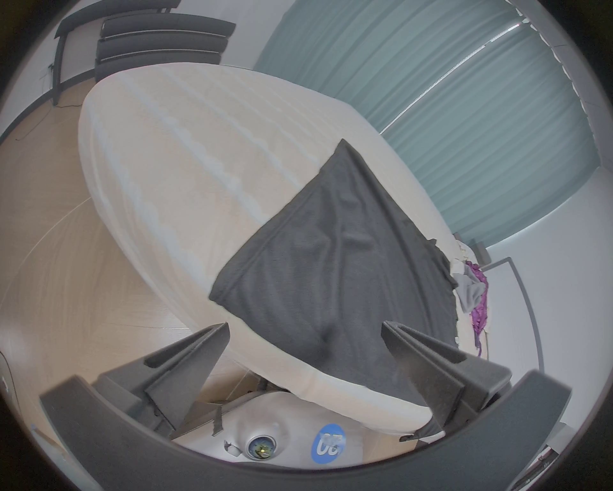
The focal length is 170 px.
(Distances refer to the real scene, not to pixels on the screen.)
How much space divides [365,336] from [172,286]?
19.2 centimetres

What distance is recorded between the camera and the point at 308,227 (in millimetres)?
174

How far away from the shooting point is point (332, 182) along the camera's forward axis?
241 mm

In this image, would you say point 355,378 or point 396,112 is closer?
point 355,378

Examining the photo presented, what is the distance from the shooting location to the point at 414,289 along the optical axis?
26.4 centimetres

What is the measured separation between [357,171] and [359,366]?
33.5 centimetres

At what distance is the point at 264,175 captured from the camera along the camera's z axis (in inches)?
6.88

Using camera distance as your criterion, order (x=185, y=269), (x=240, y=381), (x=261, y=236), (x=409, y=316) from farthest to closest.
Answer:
(x=240, y=381), (x=409, y=316), (x=261, y=236), (x=185, y=269)

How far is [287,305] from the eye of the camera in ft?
0.426

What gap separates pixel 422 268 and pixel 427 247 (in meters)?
0.120

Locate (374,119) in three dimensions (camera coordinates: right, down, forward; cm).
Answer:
(62.9, -117.8, 124.0)

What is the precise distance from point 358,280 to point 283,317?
0.313 feet

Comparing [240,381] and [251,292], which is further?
[240,381]

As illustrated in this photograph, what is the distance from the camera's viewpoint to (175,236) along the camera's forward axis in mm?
107

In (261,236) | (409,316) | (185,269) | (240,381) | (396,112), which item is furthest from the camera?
(396,112)

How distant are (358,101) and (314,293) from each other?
181.0 centimetres

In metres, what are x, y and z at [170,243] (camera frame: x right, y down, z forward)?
(-0.104, -0.002, 0.105)

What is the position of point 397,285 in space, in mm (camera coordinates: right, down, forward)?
(138, 60, 228)

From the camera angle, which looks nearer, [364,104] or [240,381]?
[240,381]

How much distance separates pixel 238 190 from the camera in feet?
0.482

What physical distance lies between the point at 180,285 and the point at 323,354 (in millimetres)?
137

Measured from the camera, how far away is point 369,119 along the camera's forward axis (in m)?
1.263

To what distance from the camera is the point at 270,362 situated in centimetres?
13.3
